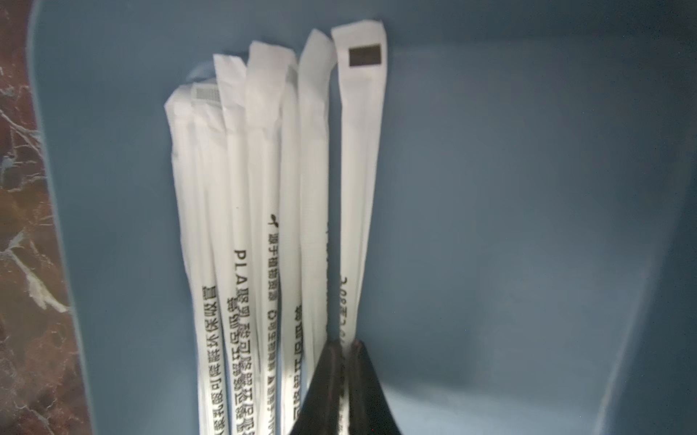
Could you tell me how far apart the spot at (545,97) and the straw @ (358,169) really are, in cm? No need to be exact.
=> 6 centimeters or so.
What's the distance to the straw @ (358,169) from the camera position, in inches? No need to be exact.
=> Estimated at 3 inches.
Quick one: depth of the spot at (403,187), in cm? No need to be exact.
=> 9 centimeters or so.
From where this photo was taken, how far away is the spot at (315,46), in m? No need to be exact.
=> It's 0.07 meters away.
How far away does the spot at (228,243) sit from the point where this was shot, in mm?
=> Around 101 millimeters.
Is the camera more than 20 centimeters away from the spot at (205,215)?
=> No
